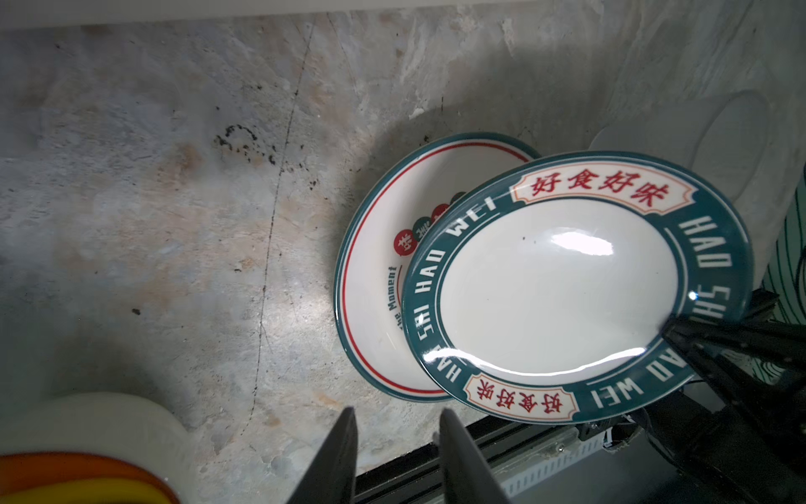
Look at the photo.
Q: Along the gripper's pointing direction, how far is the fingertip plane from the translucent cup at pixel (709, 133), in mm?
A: Roughly 113 mm.
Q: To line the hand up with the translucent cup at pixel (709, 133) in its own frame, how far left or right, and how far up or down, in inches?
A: Go 7.2 in right and 3.0 in up.
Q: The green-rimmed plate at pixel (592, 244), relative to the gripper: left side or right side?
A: I'd say right.
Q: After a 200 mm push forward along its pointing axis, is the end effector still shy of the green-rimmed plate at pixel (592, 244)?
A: No
